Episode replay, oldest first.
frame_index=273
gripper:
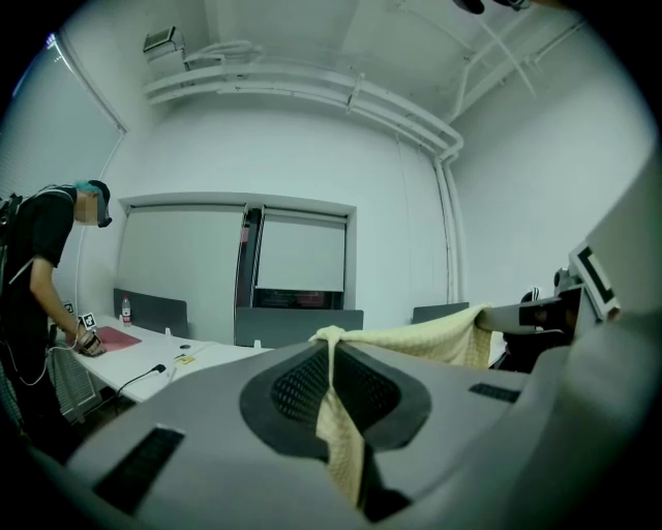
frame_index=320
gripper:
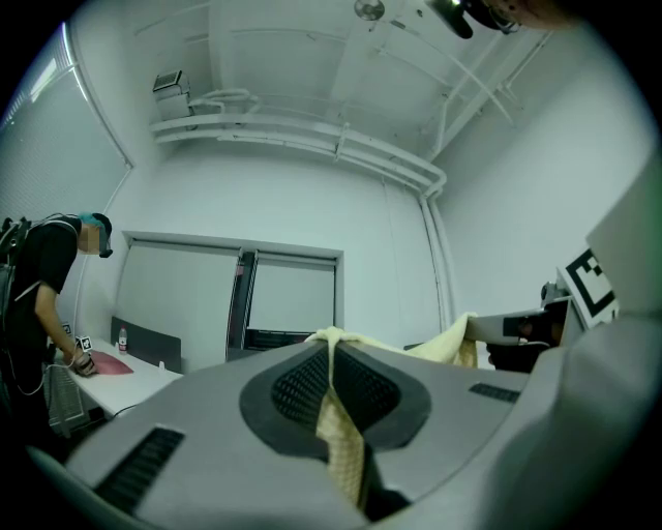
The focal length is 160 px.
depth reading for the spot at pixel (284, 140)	1.23 metres.
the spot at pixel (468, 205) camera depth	1.41 metres.
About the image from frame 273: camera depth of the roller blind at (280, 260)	1.16 metres.
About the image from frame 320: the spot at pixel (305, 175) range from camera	1.45 metres.
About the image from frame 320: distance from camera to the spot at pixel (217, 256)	1.13 metres.
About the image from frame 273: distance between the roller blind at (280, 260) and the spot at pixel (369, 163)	1.17 metres.
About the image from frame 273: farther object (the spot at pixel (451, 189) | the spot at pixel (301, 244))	The spot at pixel (451, 189).
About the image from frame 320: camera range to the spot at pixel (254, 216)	1.18 metres.
